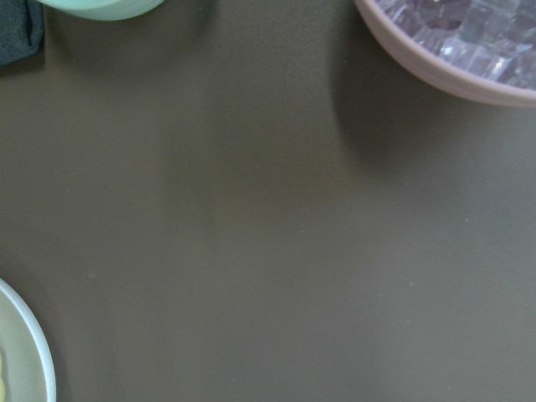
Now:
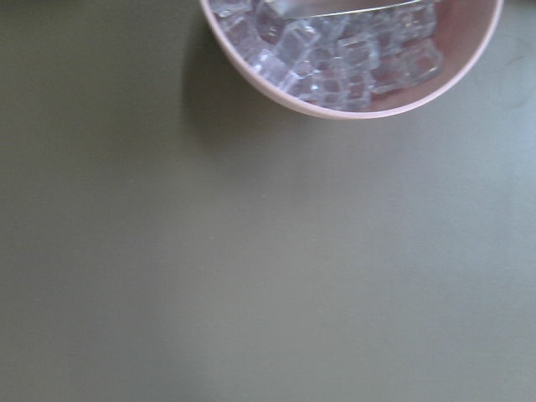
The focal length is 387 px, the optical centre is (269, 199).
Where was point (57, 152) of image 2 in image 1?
[155, 207]
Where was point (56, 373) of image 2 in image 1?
out of view
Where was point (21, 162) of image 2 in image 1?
[123, 223]
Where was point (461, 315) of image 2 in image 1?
out of view
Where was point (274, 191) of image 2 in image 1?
[389, 220]
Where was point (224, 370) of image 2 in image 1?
out of view
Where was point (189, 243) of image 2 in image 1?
[299, 290]
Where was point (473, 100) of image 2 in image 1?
out of view
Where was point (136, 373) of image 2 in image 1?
out of view
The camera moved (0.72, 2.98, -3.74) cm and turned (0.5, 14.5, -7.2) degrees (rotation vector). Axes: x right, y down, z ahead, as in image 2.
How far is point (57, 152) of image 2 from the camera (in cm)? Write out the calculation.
Match in image 1: (155, 207)
Lens distortion: small
Without the rotation = (155, 207) rotated by (-0.5, -14.5, 7.2) degrees = (37, 189)
Parallax in y = 189 - 152 = 37 px
Pixels from centre = 189 - 199 = -10 px
Depth = (focal length · move down - pixels from centre · move ahead) / parallax = (387 · 2.98 - (-10) · (-3.74)) / 37 = (1153.26 - 37.4) / 37 = 1115.86 / 37 = 30.2 cm
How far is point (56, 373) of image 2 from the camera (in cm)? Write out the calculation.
Match in image 1: out of view, so can't triangulate
Estimated depth ≈ 29.2 cm
